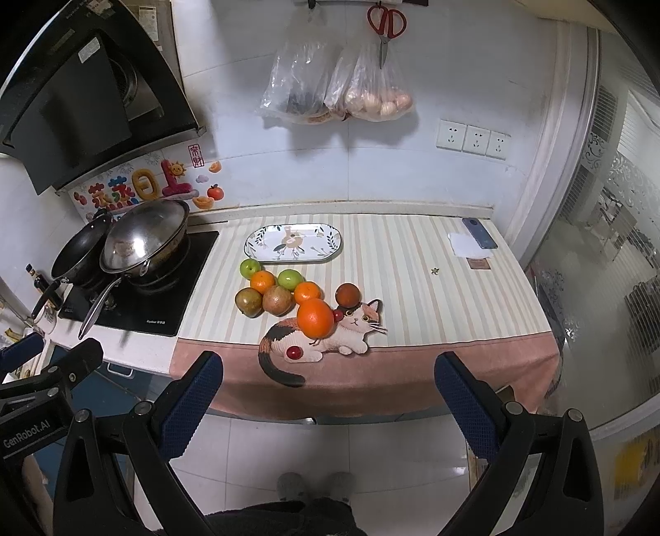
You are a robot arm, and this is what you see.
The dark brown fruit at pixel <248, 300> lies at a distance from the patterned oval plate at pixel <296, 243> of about 10.0 inches.
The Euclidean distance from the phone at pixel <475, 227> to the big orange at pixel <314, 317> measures 25.4 inches.
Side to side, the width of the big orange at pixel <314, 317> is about 2.9 inches.
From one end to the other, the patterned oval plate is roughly 11.0 inches.
